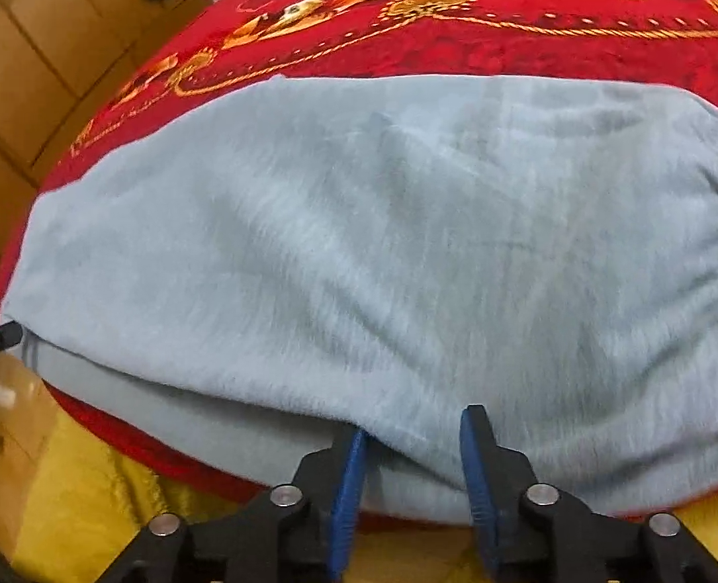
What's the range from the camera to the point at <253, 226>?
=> 19.1 cm
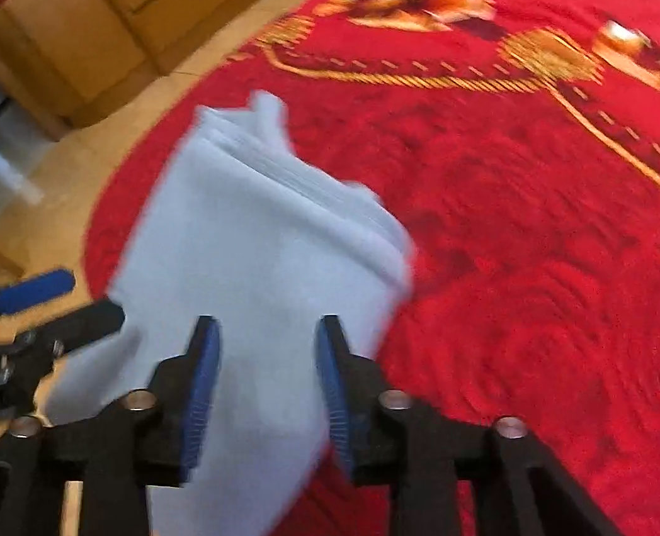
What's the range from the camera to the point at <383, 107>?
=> 24.0 cm
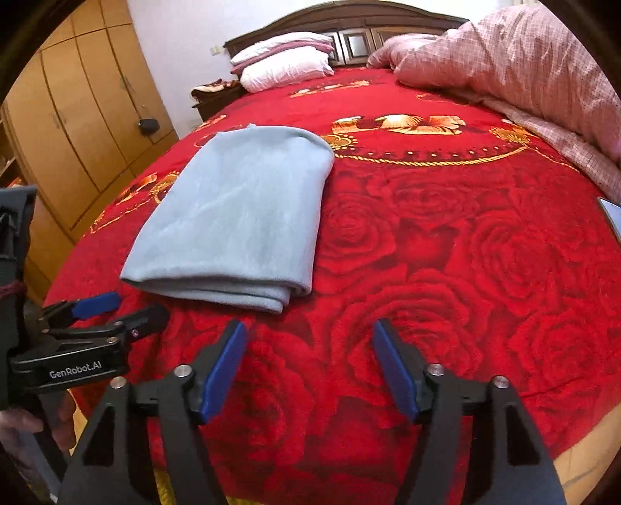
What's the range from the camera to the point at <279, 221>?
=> 14.1 cm
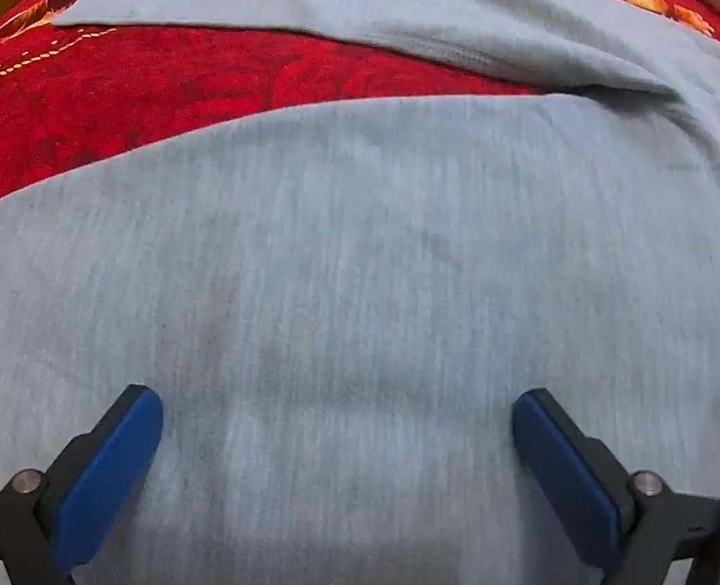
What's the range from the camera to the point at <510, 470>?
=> 9.3 cm
